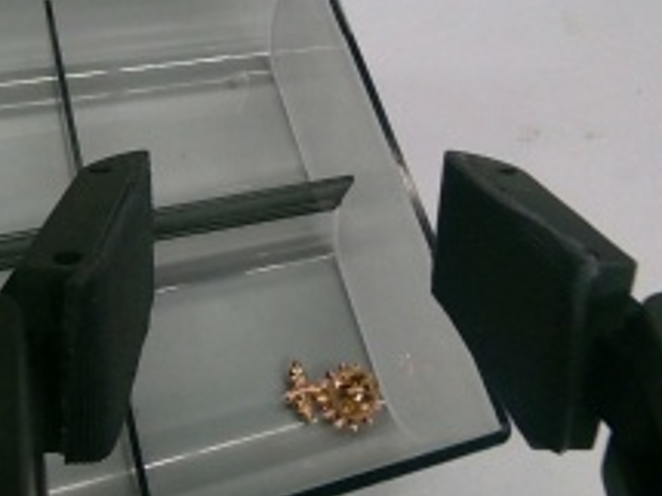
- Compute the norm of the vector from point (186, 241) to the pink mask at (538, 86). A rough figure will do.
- not in the image
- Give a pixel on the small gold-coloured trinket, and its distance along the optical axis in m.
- (337, 395), 0.16 m
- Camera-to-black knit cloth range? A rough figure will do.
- can't see any black knit cloth
